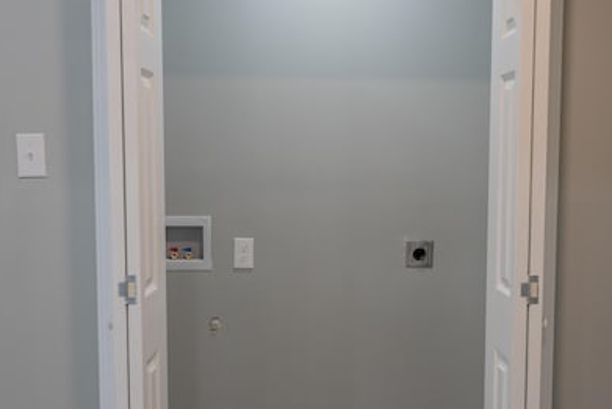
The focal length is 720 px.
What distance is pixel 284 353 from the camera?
10.5ft

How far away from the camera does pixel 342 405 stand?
10.6ft

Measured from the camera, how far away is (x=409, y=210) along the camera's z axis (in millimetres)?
3173

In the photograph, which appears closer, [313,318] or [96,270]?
[96,270]

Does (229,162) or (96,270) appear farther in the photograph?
(229,162)

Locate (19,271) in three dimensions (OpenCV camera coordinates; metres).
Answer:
(-0.85, 0.20, 2.18)

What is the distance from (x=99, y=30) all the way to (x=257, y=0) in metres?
1.17

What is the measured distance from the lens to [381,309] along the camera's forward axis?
320 cm

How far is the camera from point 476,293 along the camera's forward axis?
318cm

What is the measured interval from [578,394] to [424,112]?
1453mm

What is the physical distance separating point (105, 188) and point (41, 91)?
35cm

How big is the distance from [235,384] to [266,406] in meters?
0.17

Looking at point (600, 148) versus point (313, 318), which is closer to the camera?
point (600, 148)

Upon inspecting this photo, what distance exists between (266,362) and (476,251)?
41.7 inches

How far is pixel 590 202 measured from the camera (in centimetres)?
210

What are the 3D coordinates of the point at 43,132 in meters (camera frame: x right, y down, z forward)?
(-0.77, -0.21, 2.16)

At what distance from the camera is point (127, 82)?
1.88 metres

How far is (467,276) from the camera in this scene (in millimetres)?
3180

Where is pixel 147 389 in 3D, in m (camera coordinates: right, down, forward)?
(-0.44, 0.52, 2.03)

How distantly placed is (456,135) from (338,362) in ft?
3.73

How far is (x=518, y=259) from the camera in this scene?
6.20 ft
